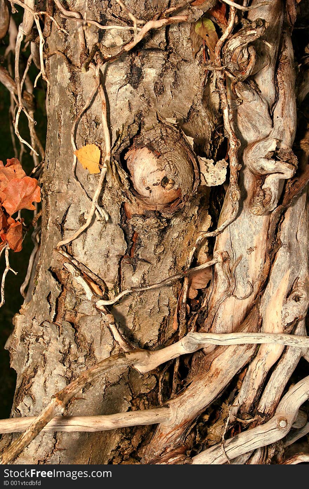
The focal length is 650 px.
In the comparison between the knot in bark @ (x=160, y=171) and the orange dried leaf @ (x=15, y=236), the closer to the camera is the knot in bark.
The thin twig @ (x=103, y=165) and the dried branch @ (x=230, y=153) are 152 millimetres apart.
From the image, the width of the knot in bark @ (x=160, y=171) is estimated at 98 millimetres.
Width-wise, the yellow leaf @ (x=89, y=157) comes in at 27 millimetres.
